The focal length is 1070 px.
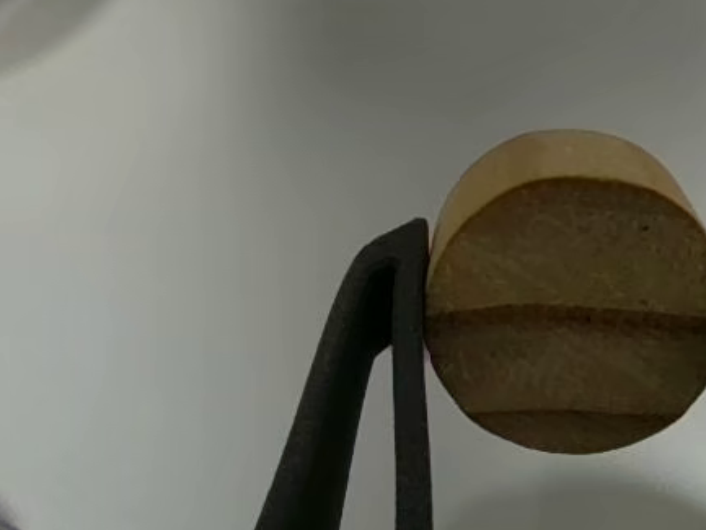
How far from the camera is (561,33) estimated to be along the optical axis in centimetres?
22.9

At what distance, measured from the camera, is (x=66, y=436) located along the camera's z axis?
0.241 m

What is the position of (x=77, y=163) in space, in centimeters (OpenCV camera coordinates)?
(-5.8, -2.1, 23.7)

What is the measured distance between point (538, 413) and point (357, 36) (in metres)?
0.125

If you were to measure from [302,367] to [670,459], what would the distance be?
8.5 centimetres

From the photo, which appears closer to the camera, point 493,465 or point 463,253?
point 463,253

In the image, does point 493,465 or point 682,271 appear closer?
point 682,271

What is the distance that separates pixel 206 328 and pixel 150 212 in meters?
0.028

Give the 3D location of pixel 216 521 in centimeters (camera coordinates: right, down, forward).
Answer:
(-3.0, 5.7, 24.0)

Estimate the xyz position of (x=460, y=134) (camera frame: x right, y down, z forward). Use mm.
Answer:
(24, -28, 232)

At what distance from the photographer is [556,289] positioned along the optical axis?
122mm

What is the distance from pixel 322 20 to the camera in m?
0.233

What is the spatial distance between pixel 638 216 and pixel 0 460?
172 millimetres

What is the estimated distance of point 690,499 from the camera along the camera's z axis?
0.231m

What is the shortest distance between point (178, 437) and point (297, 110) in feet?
0.252

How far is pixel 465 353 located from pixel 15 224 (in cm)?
14.2

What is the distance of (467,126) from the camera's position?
232mm

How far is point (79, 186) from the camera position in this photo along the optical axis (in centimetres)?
23.8

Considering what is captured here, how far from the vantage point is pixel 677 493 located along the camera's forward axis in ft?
0.759

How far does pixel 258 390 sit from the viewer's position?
0.238 metres
